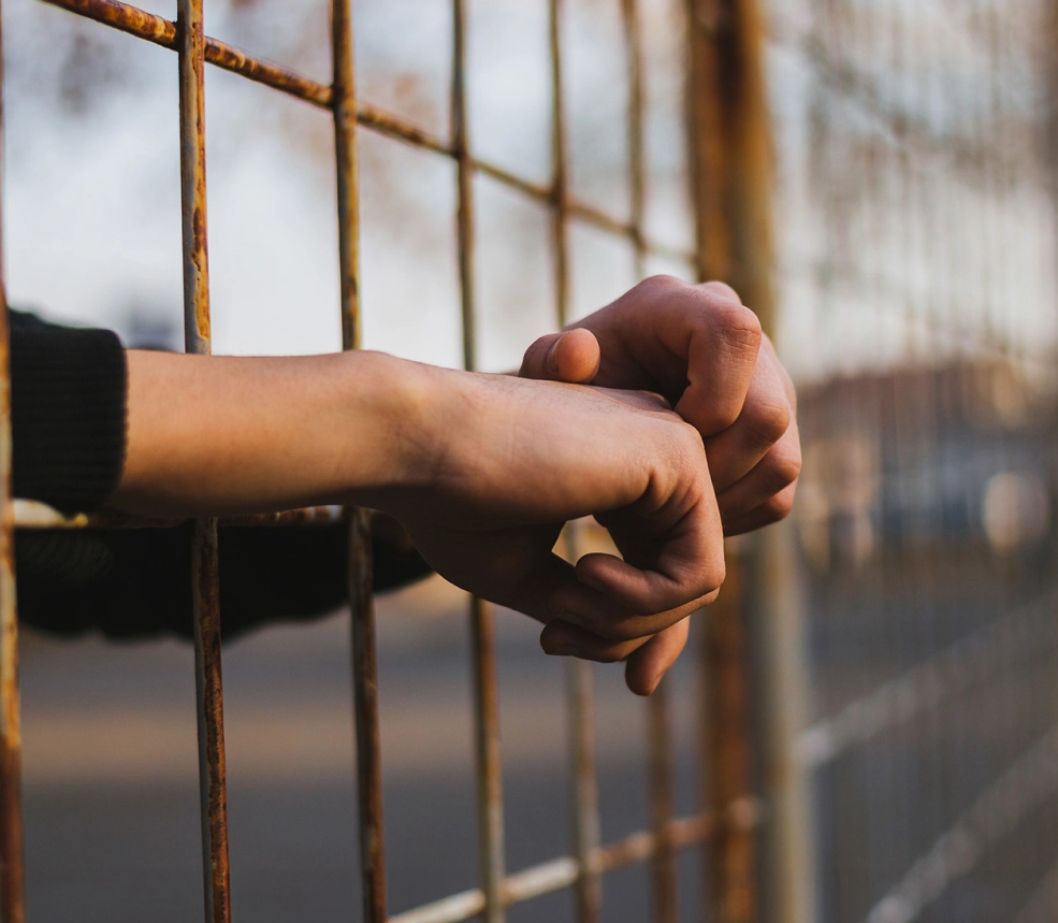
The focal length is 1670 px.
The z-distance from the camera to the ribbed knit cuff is 35.2 inches.
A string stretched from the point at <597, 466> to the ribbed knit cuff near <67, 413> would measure 12.0 inches.
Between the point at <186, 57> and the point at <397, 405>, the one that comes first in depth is the point at <397, 405>.
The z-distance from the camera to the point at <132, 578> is 51.9 inches.
